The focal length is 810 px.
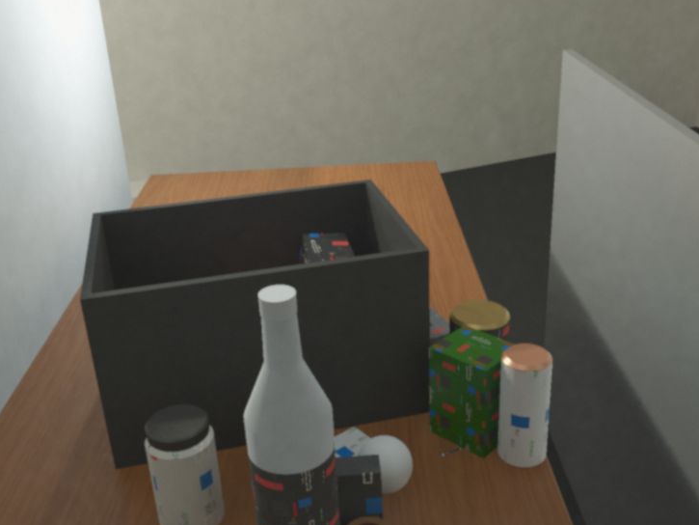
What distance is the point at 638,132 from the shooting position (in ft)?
4.525

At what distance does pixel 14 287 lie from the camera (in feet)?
4.101

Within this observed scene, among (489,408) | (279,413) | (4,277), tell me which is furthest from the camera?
(4,277)

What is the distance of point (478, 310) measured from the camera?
3.308 ft

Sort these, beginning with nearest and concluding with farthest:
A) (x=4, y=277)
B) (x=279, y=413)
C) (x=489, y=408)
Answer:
(x=279, y=413)
(x=489, y=408)
(x=4, y=277)

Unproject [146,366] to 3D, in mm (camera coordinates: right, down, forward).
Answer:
(-223, 114, 888)

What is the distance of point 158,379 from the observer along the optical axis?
2.947 ft

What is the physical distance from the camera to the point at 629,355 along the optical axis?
1483 millimetres

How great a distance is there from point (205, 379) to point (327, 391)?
0.144 meters

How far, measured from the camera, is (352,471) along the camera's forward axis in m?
0.801

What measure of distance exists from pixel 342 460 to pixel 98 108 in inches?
46.21

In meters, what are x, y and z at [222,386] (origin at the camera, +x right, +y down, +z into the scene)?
(-0.145, 0.141, 0.920)

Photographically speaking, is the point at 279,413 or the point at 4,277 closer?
the point at 279,413

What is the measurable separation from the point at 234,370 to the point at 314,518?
0.829 feet

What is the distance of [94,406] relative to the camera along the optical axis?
1050 millimetres

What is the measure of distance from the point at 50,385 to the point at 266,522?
51.4 cm

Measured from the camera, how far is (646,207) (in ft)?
4.463

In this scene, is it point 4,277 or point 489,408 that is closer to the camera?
point 489,408

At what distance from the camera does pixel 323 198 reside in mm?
1126

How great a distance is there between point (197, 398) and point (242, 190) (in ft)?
3.028

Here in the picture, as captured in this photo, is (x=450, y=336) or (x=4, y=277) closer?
(x=450, y=336)

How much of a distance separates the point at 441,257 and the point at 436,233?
4.29 inches

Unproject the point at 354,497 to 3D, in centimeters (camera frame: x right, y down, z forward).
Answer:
(0.5, 23.5, 80.9)
